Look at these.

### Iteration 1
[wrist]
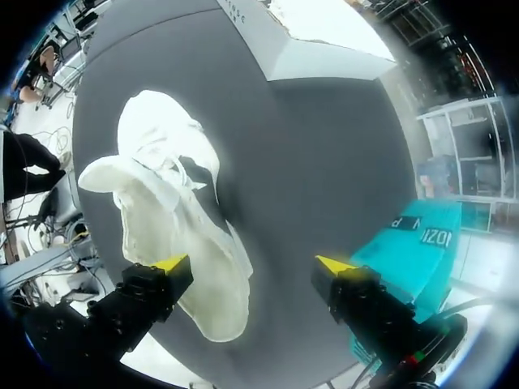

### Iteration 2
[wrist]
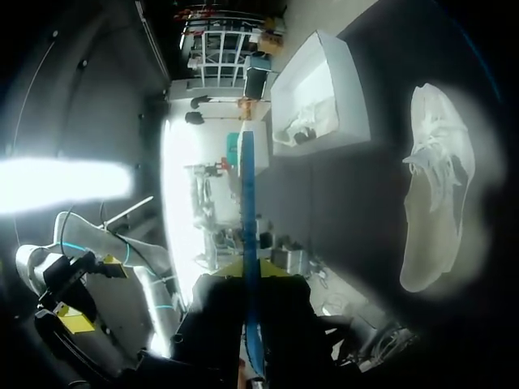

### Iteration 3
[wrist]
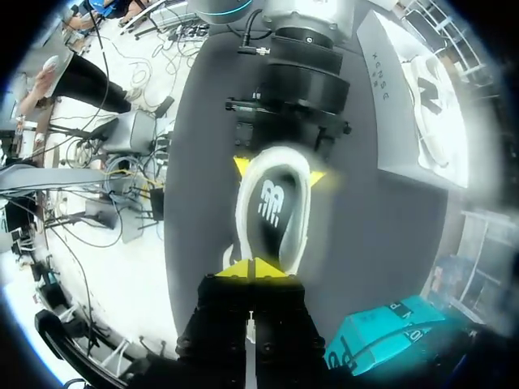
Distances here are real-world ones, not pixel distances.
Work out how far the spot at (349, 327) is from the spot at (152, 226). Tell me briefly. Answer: Close to 1121 mm.
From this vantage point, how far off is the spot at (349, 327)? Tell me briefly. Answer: About 246 mm from the camera.
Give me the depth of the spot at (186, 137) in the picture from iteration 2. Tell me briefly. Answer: Maybe 4169 mm.
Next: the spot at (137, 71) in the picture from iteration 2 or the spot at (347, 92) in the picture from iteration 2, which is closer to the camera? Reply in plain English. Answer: Going with the spot at (347, 92) in the picture from iteration 2.
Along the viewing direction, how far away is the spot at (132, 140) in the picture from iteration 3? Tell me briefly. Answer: Looks like 718 mm.
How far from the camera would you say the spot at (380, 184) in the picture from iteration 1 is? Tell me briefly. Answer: 271 mm.
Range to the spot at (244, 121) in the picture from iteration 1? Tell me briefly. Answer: Somewhere near 221 mm.
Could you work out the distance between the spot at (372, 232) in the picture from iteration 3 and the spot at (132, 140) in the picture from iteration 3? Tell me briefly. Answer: Approximately 1054 mm.
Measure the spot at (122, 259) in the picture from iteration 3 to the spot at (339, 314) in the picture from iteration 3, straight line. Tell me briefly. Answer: Best guess: 1613 mm.
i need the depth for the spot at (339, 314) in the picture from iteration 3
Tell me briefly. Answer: That's 277 mm.
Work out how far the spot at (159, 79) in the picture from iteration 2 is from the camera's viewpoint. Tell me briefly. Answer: 3363 mm, roughly.
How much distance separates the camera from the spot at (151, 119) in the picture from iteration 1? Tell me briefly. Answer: I'd estimate 148 mm.
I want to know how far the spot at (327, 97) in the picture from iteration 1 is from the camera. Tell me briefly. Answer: Somewhere near 244 mm.
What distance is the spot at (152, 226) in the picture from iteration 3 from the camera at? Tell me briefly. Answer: It's roughly 956 mm from the lens.
